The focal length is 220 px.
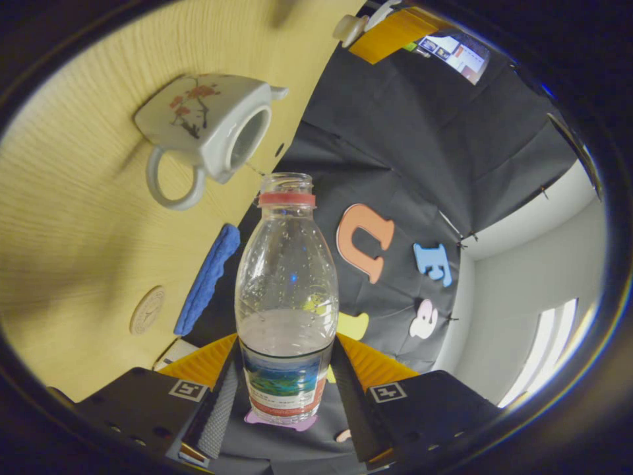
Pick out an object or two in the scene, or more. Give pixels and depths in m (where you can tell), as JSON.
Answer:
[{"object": "white lid", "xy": [349, 28]}, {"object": "round coaster", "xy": [147, 310]}, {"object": "clear water bottle", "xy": [287, 290]}, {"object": "teapot", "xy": [206, 125], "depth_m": 0.073}]

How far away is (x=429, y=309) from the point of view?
3.557ft

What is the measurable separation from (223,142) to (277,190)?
0.131 feet

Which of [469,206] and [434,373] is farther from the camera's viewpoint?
[469,206]

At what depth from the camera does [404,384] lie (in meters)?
0.063

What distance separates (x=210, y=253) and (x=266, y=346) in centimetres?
39.8

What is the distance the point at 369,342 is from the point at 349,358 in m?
0.878

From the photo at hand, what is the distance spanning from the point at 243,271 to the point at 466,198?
5.136ft

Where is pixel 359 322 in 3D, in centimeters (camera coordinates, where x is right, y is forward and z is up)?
(18.8, 81.3, -40.4)

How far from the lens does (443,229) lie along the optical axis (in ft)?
4.454

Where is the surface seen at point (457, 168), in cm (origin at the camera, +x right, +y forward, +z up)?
(85.2, 98.4, 46.1)

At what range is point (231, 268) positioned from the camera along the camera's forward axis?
0.657m

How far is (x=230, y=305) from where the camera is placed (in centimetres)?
62.1

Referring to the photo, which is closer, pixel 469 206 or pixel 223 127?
pixel 223 127

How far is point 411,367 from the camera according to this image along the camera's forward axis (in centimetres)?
92.4

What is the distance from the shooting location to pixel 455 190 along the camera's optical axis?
1.143 meters

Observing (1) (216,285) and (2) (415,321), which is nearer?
(1) (216,285)

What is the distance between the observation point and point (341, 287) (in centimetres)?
81.8
